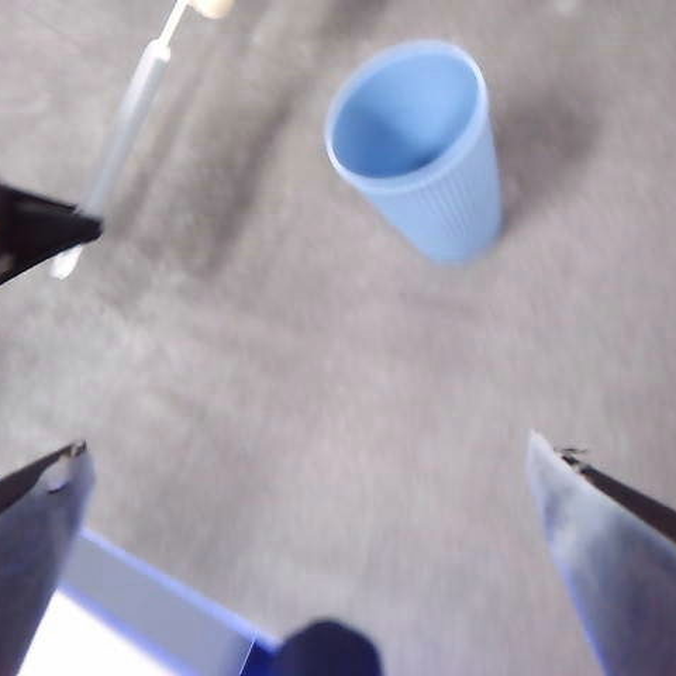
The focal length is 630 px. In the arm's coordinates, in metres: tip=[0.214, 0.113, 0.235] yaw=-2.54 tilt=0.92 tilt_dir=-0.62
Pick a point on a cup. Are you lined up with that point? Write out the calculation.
Cup: at (418, 148)
Spot straight below the gripper: (496, 580)
Gap right in the image ≈ -0.008 m
Gap up in the image ≈ 0.239 m
Image right, in the arm's axes = (cos(yaw), sin(yaw)) = (cos(-2.54), sin(-2.54)) = (-0.824, -0.566)
Image up, in the arm's axes = (-sin(yaw), cos(yaw)) = (0.566, -0.824)
Move = gap right * image right + gap up * image up = -0.008 * (-0.824, -0.566) + 0.239 * (0.566, -0.824) = (0.142, -0.192) m
Goal = tip + move = (0.214, 0.113) + (0.142, -0.192) = (0.356, -0.079) m
Distance to move = sqrt(0.142^2 + (-0.192)^2) = 0.239 m
Lined up (within 0.02 m)? 0.239 >= 0.02, so no
